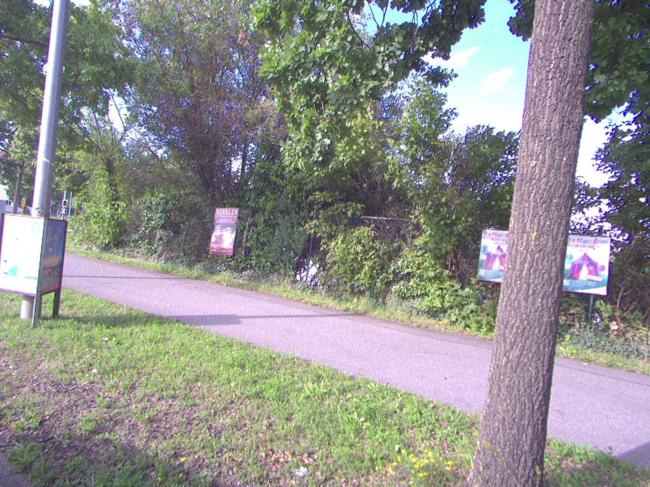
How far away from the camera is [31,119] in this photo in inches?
365

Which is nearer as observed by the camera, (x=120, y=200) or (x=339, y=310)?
(x=339, y=310)

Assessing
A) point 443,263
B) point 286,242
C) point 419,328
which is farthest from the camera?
point 286,242

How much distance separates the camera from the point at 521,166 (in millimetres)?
2080

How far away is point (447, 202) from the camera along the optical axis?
7.08 meters

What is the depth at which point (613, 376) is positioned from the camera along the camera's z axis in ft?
16.6

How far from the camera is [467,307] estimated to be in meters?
6.89

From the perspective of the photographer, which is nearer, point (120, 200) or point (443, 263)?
point (443, 263)

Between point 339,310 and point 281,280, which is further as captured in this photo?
point 281,280

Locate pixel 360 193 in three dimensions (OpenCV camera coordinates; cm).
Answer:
(92, -124, 1041)

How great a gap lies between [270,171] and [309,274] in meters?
2.64

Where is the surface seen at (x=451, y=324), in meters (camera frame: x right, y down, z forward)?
(2.21, 1.37, 6.98)

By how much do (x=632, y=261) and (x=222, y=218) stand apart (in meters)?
8.66

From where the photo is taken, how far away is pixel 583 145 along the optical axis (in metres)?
1.94

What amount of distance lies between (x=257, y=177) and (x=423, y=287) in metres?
4.94

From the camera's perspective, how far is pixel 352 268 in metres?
8.06

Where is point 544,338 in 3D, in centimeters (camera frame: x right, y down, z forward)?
(348, 145, 634)

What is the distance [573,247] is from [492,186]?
6647mm

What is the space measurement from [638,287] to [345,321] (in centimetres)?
459

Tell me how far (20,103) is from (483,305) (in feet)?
33.6

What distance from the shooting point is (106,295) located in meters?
7.04

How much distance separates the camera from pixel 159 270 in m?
10.8

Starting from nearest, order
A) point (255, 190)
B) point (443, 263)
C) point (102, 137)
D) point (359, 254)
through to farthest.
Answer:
1. point (443, 263)
2. point (359, 254)
3. point (255, 190)
4. point (102, 137)
